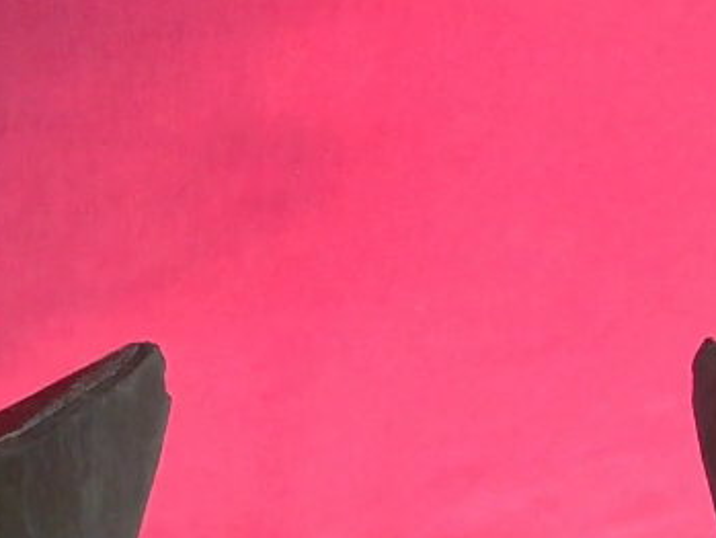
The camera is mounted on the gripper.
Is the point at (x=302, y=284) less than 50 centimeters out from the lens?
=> Yep.
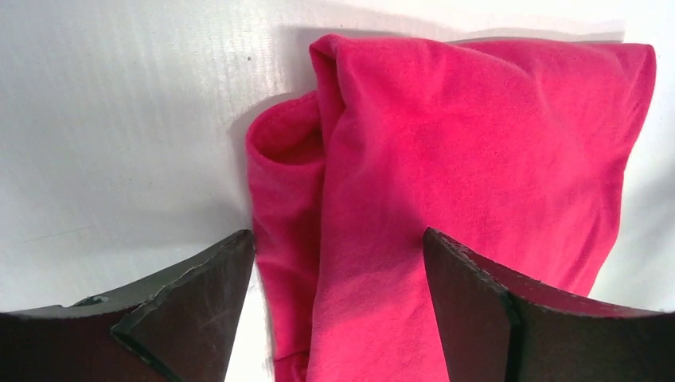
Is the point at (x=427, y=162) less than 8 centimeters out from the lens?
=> Nope.
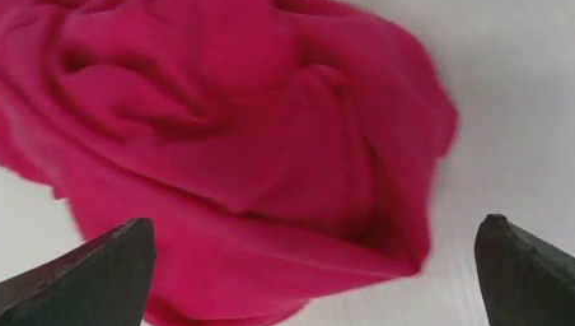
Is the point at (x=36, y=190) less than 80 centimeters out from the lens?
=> Yep.
